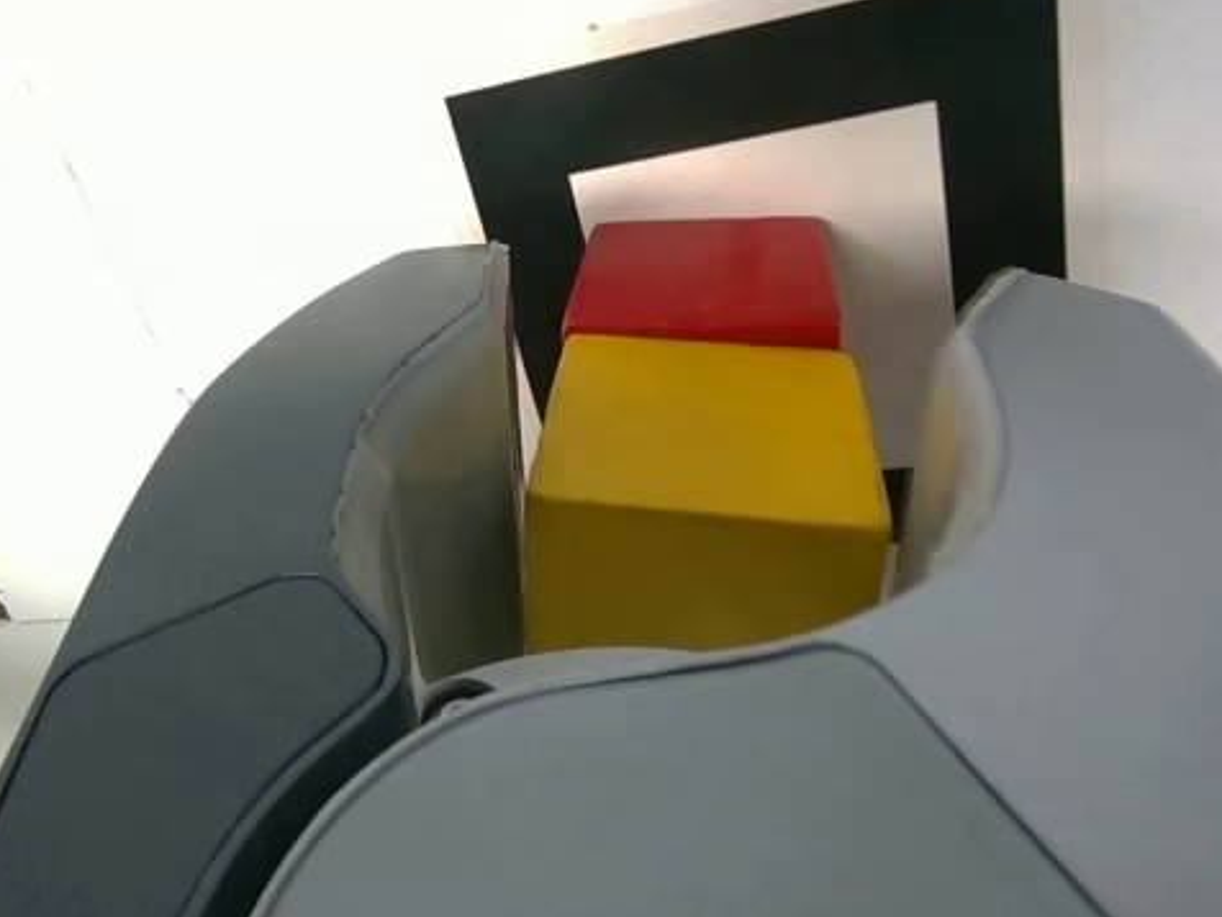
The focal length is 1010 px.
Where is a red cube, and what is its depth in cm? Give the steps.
Location: (712, 281)
Edge pixels: (576, 283), (833, 283)
Apparent size = 833 - 576 = 257 px
True size ≈ 3.9 cm
Distance = focal length × true size / apparent size = 1010 × 3.9 / 257 = 15.3 cm
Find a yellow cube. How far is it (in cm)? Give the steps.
Location: (704, 494)
Edge pixels: (530, 494), (884, 494)
Apparent size = 884 - 530 = 354 px
True size ≈ 4.1 cm
Distance = focal length × true size / apparent size = 1010 × 4.1 / 354 = 11.7 cm
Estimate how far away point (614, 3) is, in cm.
16.4
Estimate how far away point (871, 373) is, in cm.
18.5
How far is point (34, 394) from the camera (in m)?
0.229
